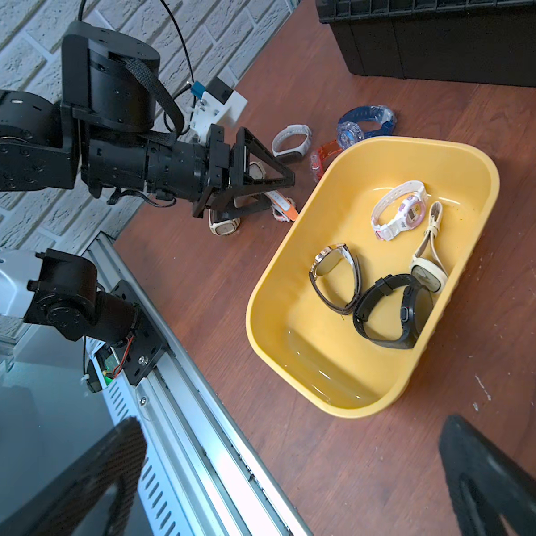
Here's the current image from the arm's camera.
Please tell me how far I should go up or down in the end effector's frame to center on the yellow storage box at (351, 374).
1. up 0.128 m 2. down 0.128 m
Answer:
2. down 0.128 m
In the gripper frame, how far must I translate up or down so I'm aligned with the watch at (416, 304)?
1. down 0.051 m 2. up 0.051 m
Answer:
1. down 0.051 m
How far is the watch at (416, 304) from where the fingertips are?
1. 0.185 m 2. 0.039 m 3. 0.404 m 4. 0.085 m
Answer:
1. 0.185 m
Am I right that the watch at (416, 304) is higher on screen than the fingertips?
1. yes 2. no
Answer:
1. yes
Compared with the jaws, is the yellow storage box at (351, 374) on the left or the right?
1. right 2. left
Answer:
1. right
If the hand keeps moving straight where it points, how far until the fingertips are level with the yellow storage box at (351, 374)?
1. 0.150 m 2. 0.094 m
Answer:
1. 0.150 m
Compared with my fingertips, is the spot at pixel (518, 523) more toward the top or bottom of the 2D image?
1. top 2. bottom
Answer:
2. bottom
